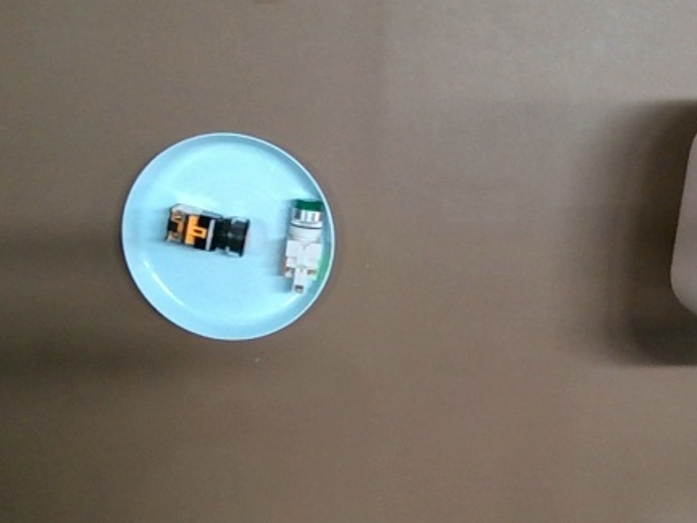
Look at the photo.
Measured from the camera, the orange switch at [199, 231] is 543 mm away.
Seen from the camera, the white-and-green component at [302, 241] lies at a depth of 545 mm.
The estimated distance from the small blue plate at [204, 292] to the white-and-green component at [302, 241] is 111 mm.
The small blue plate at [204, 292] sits 581 mm from the camera.
